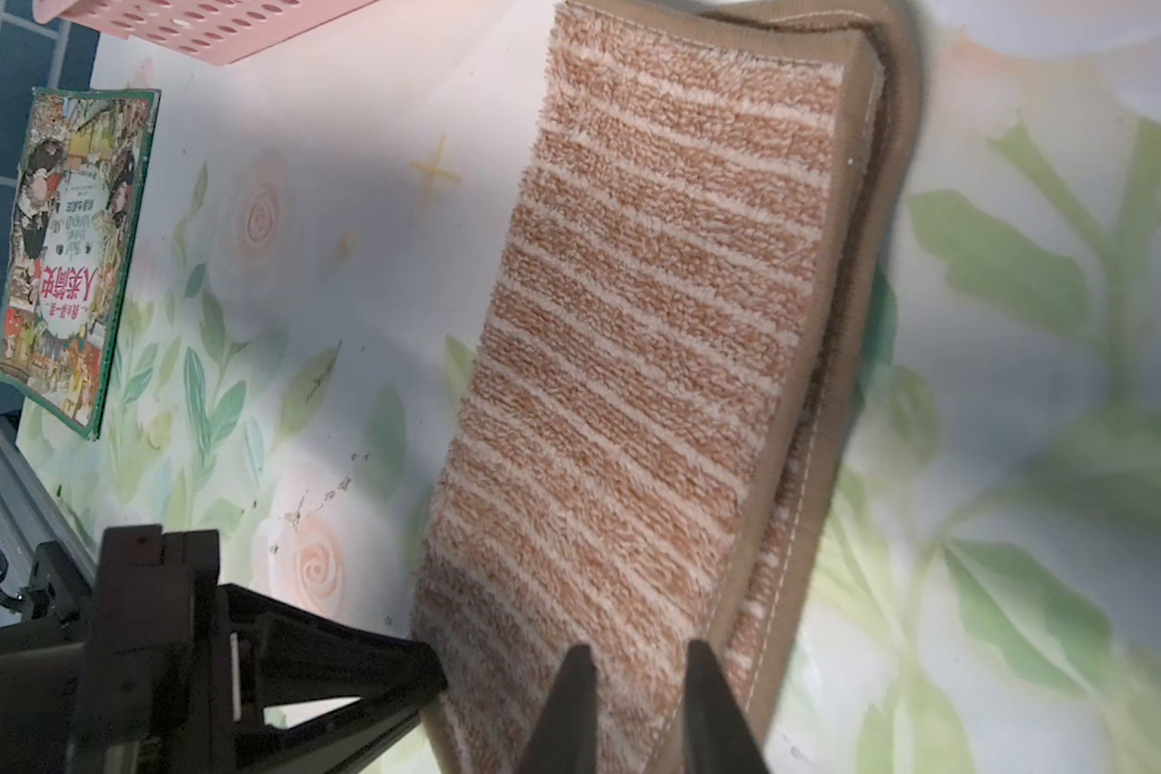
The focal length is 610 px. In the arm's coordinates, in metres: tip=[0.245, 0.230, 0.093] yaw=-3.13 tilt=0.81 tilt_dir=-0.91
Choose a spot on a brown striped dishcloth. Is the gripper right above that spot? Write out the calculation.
Brown striped dishcloth: pixel (641, 460)
Going straight down, the gripper lands at: (786, 565)
Offset right in the image: about -0.041 m
Offset up in the image: about 0.023 m
Image right, in the arm's axes = (cos(yaw), sin(yaw)) = (cos(-3.13), sin(-3.13)) = (-1.000, -0.012)
Image up, in the arm's axes = (-sin(yaw), cos(yaw)) = (0.012, -1.000)
Move = offset right * image right + offset up * image up = -0.041 * (-1.000, -0.012) + 0.023 * (0.012, -1.000) = (0.041, -0.023) m
New position = tip + move = (0.245, 0.230) + (0.041, -0.023) = (0.286, 0.207) m
Distance to move = sqrt(0.041^2 + (-0.023)^2) = 0.047 m
Lined up (within 0.02 m)? 0.047 >= 0.02, so no
